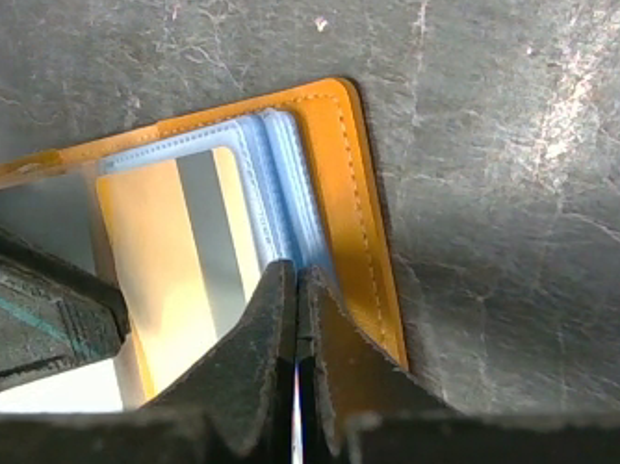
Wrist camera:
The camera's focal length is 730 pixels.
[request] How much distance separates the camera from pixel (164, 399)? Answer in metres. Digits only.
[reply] 0.083
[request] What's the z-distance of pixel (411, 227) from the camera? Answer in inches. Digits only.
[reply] 5.6
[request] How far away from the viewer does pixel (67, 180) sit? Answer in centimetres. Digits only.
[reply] 19.5
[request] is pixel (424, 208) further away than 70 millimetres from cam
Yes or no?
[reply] yes
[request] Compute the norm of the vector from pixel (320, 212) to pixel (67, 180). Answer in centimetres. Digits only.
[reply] 8.3
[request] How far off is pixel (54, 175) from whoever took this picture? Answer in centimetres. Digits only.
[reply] 20.1
